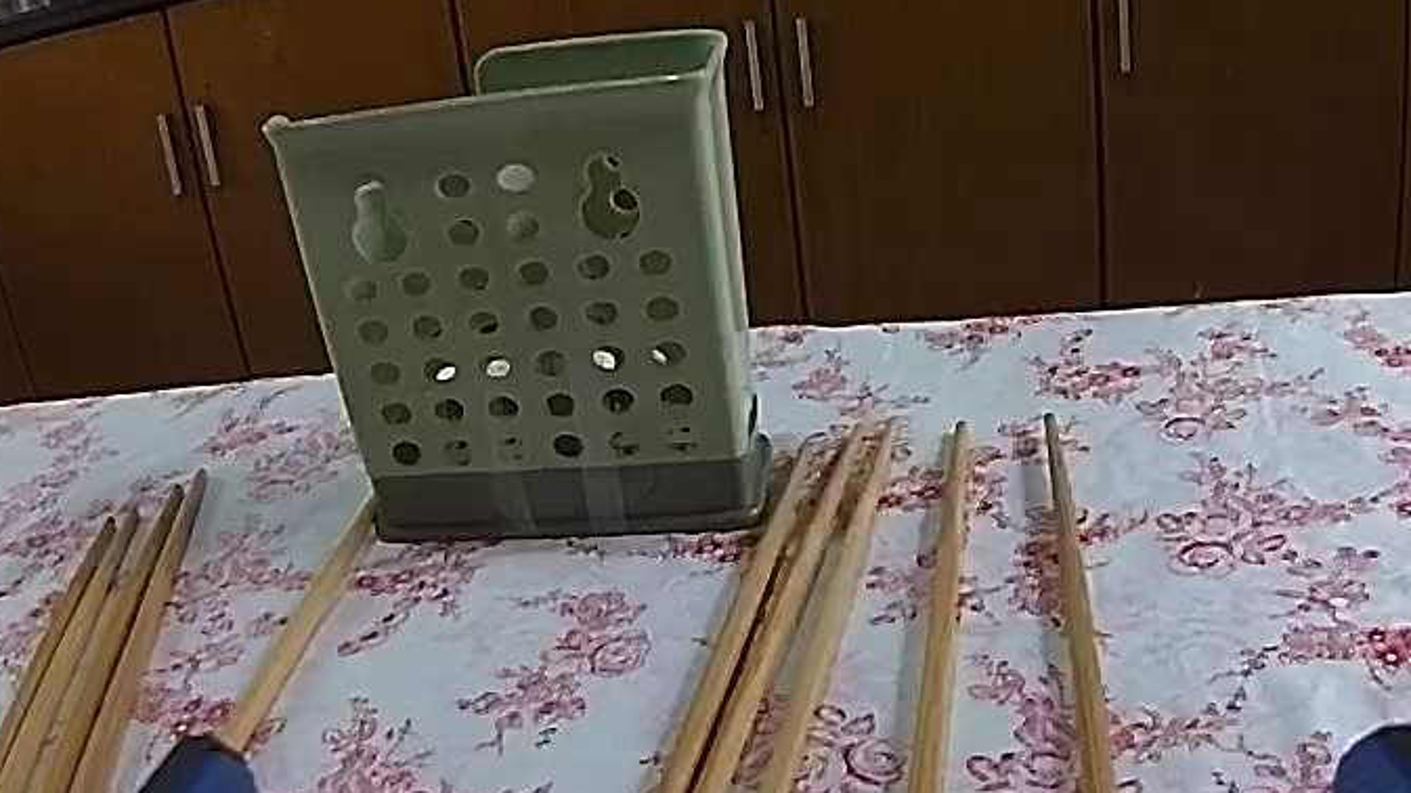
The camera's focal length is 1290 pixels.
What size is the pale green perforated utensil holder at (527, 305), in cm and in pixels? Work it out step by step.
Real size ≈ 15.2 cm
Edges: (492, 56), (548, 536)
Apparent size = sqrt((548 - 492)^2 + (536 - 56)^2) = 483 px
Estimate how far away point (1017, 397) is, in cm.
45.7
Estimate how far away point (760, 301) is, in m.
1.59
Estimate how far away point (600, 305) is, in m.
0.36
